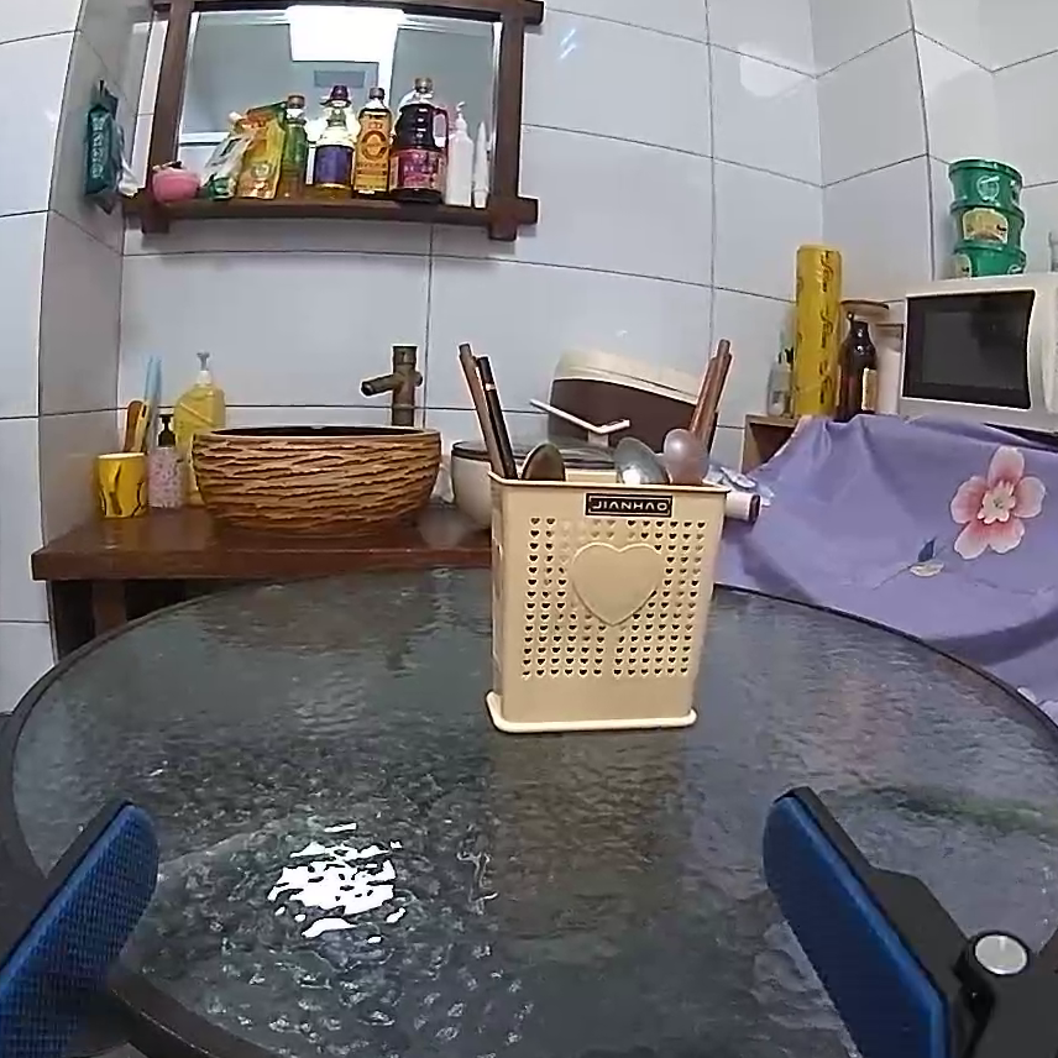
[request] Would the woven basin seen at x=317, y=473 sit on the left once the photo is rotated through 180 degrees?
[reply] no
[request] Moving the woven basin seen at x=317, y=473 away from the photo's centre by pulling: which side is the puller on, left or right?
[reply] left
